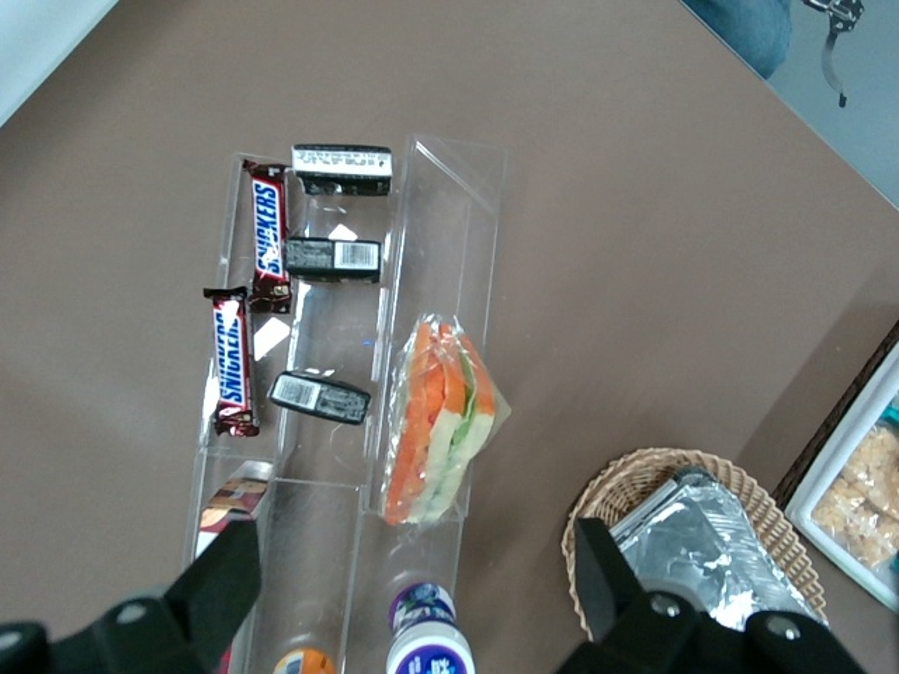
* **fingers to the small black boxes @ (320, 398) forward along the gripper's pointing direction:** 9.8 inches
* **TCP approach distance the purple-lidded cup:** 7.0 inches
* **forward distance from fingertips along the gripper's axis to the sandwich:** 6.2 inches
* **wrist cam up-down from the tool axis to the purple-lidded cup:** Down by 6.1 inches
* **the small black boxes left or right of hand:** Left
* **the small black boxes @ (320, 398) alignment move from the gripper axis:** Left by 3.6 inches, down by 0.9 inches
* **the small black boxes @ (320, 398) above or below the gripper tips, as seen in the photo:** Above
